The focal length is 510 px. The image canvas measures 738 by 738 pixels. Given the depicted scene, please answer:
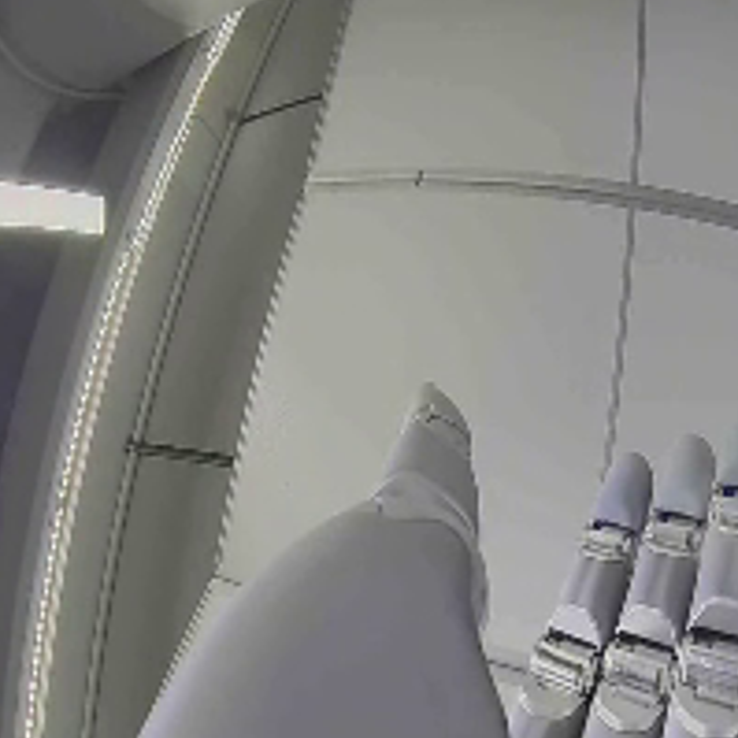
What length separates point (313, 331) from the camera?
1.18 metres

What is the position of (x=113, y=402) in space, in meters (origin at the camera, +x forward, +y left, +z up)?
(1.533, 0.818, -0.047)

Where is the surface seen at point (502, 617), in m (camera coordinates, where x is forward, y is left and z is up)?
(0.818, -0.235, -0.350)

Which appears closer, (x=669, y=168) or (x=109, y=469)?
(x=669, y=168)

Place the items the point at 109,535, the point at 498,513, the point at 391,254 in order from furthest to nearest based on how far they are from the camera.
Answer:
1. the point at 109,535
2. the point at 391,254
3. the point at 498,513

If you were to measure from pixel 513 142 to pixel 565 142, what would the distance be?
0.369ft

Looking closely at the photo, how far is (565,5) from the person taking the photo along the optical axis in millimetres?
1106

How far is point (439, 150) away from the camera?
45.21 inches

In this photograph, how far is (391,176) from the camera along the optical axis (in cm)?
118.8

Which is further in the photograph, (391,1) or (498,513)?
(391,1)

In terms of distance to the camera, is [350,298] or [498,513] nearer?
[498,513]

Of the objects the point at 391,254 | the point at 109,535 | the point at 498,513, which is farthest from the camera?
the point at 109,535

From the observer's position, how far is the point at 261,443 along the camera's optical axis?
3.833 feet

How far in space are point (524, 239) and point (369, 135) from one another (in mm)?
475

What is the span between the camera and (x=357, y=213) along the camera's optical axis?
120.8cm

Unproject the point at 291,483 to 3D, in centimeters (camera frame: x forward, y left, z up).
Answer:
(110.0, 17.5, -19.9)

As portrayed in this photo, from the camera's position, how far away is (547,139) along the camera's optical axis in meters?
1.04

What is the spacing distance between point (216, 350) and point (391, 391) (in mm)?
841

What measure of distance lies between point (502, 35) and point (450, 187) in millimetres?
371

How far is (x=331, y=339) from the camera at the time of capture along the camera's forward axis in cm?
114.6

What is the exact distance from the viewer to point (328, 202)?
4.130ft

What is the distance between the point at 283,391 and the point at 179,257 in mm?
818

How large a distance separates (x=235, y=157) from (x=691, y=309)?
1.60m
